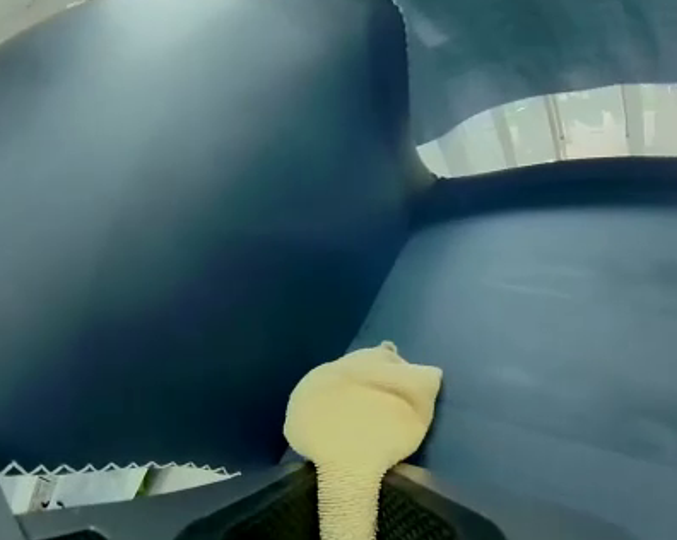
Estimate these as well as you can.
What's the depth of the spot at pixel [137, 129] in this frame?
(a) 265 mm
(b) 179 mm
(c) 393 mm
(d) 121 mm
(d) 121 mm
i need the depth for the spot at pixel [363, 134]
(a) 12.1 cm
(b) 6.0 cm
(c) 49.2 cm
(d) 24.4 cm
(d) 24.4 cm
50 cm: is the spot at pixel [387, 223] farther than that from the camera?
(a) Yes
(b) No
(b) No
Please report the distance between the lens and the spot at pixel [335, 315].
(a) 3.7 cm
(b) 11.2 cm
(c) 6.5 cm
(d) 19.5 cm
(d) 19.5 cm
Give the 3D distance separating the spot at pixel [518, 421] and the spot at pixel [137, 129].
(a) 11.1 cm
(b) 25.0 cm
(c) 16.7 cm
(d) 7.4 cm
(b) 25.0 cm
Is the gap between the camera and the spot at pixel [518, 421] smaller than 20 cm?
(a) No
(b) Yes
(b) Yes
